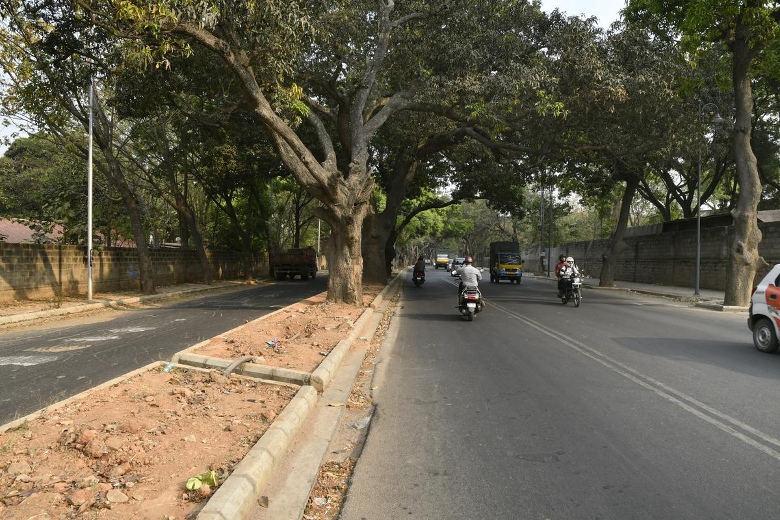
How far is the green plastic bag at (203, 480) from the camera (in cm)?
327.1
